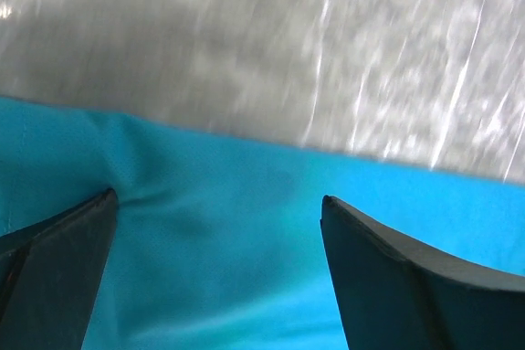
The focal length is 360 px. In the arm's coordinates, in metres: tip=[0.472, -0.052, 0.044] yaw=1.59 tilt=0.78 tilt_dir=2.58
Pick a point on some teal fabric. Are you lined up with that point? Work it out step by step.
Teal fabric: at (217, 285)
Spot straight below the gripper: (175, 170)
Gap right in the picture ≈ 0.025 m
Gap up in the picture ≈ -0.079 m
Picture right, in the arm's axes = (cos(yaw), sin(yaw)) = (cos(1.59), sin(1.59)) = (-0.019, 1.000)
Picture up, in the arm's axes = (-sin(yaw), cos(yaw)) = (-1.000, -0.019)
Move = gap right * picture right + gap up * picture up = 0.025 * (-0.019, 1.000) + (-0.079) * (-1.000, -0.019) = (0.079, 0.027) m
Goal = tip + move = (0.472, -0.052) + (0.079, 0.027) = (0.551, -0.025) m
Length of the move = sqrt(0.079^2 + 0.027^2) = 0.083 m
Lined up (within 0.02 m)? 0.083 >= 0.02, so no
